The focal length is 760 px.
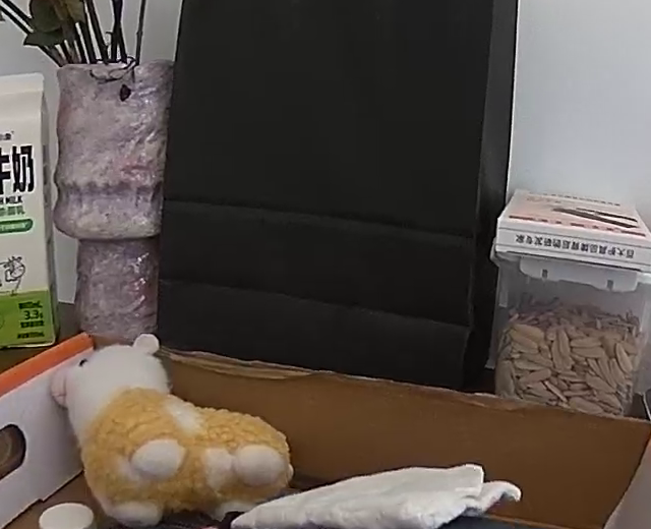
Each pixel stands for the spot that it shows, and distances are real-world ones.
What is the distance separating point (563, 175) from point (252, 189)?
0.789 feet

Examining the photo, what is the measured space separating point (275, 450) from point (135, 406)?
70 millimetres

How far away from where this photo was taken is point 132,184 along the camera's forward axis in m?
0.602

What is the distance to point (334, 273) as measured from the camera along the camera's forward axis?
54.8 cm

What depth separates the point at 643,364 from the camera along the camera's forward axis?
1.587 feet

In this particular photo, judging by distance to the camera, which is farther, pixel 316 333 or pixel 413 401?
pixel 316 333

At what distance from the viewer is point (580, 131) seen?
56.7cm

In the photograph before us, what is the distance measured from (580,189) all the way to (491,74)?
0.474 ft

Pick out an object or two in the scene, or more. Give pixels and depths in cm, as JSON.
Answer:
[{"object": "white cloth", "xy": [386, 498], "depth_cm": 24.1}]

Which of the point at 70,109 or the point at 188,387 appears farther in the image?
the point at 70,109

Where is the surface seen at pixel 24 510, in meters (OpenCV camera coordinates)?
(-0.161, 0.123, 0.362)

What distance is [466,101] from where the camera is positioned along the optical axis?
485 mm

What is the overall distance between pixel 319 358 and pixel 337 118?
0.578ft

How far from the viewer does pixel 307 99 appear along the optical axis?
1.770 ft

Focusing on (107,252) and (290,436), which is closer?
(290,436)

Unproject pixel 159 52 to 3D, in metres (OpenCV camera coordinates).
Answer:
(-0.159, -0.206, 0.695)

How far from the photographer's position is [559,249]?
1.436ft

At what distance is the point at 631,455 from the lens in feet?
1.131
